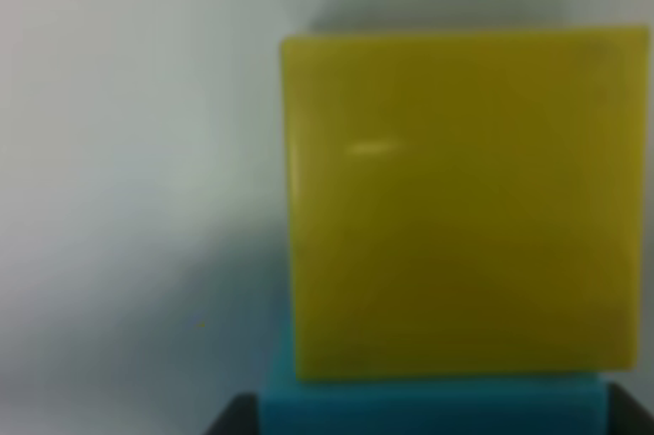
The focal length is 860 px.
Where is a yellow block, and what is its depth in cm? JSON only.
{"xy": [467, 164], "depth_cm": 10.5}
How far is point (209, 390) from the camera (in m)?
0.14
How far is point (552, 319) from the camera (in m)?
0.11
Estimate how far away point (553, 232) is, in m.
0.11
